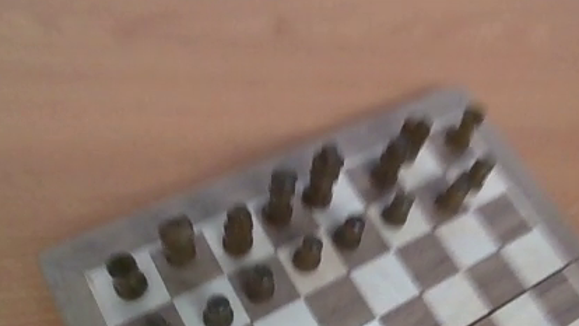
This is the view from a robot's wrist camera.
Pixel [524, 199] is 2.5cm above the work surface.
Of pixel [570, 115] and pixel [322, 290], pixel [570, 115] is lower.
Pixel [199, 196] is 2.4cm above the work surface.
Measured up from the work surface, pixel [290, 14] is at 0.0cm.
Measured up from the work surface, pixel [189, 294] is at 2.5cm.
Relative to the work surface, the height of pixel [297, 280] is 2.5cm.
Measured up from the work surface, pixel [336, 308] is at 2.5cm.
